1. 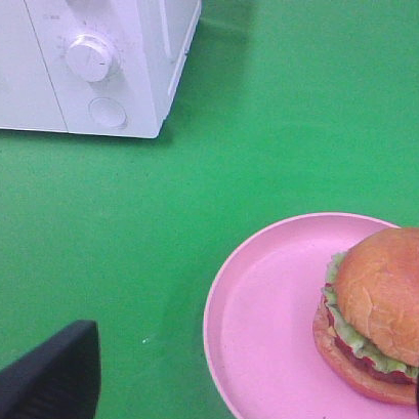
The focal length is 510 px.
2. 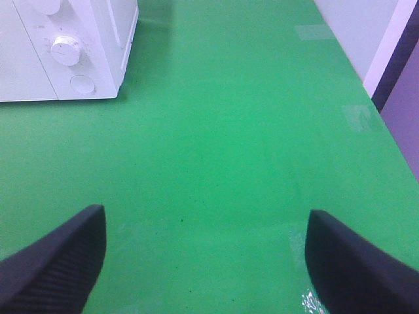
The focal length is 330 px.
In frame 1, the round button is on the left.
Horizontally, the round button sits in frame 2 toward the left.
